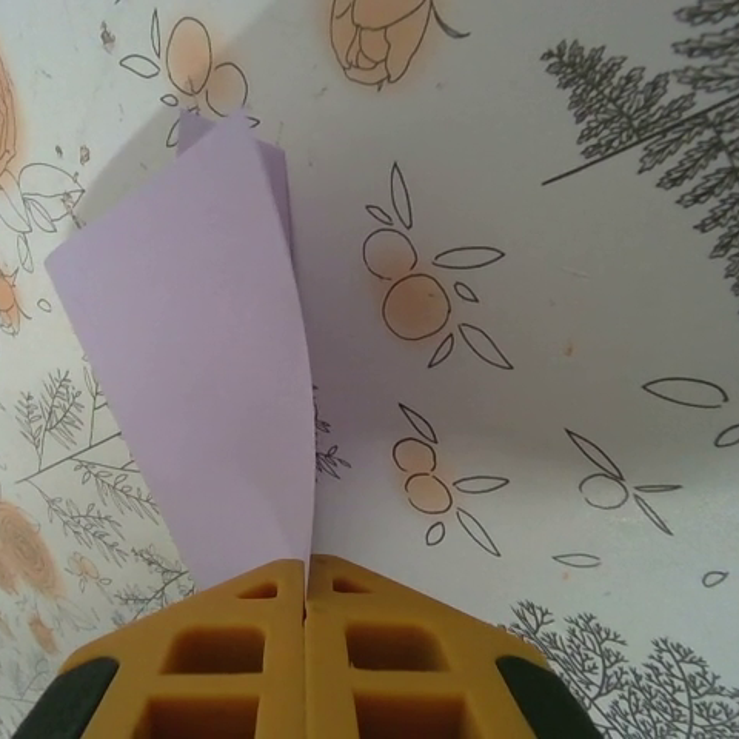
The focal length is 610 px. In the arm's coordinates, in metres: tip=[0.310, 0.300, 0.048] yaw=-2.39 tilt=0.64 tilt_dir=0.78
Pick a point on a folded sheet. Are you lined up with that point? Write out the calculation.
Folded sheet: at (199, 356)
Spot straight below the gripper: (408, 480)
Offset right in the image ≈ -0.049 m
Offset up in the image ≈ 0.015 m
Image right, in the arm's axes = (cos(yaw), sin(yaw)) = (cos(-2.39), sin(-2.39)) = (-0.731, -0.683)
Image up, in the arm's axes = (-sin(yaw), cos(yaw)) = (0.683, -0.731)
Move = offset right · image right + offset up · image up = -0.049 · (-0.731, -0.683) + 0.015 · (0.683, -0.731) = (0.046, 0.023) m
Goal = tip + move = (0.310, 0.300) + (0.046, 0.023) = (0.356, 0.323) m
Length of the move = √(0.046² + 0.023²) = 0.051 m
Lined up (within 0.02 m)? 0.051 ≥ 0.02, so no
